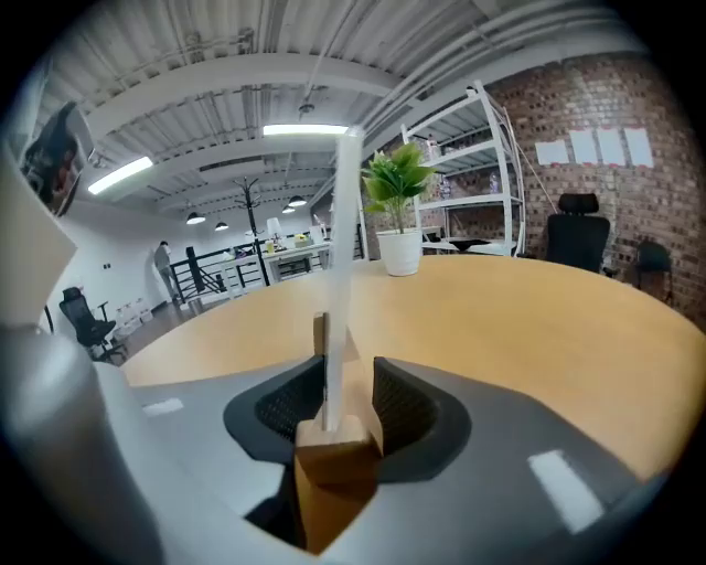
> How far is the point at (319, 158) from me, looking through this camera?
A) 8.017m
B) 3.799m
B
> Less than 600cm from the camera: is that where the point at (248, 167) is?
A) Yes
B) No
A
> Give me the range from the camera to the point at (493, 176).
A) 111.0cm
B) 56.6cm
A
